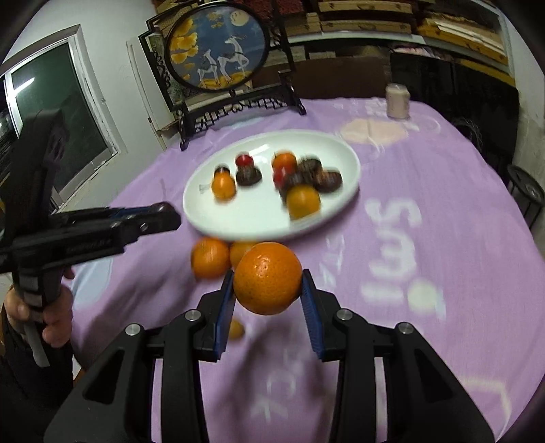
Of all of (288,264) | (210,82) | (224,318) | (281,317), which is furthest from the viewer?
(210,82)

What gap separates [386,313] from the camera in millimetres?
144

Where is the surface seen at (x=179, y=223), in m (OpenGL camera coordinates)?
(-0.080, -0.001, -0.172)

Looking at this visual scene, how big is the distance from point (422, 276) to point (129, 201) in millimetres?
545

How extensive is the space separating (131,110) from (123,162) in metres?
0.373

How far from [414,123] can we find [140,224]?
0.557 metres

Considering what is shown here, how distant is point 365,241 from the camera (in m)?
0.203

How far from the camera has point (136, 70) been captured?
951mm

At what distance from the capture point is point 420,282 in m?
0.151

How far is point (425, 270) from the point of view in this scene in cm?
15.6

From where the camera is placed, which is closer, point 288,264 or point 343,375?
point 343,375

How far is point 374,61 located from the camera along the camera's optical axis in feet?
2.586

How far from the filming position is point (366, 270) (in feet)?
0.590

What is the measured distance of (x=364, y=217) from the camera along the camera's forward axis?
226 millimetres

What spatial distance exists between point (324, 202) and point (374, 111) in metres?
0.434

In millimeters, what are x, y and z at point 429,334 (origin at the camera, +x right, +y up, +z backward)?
(130, -92, -115)

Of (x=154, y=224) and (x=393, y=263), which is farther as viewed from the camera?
(x=393, y=263)

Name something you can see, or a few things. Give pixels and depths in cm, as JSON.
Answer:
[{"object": "plate", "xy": [245, 218], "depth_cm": 26.5}, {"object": "orange tangerine", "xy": [267, 278], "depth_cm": 10.1}]
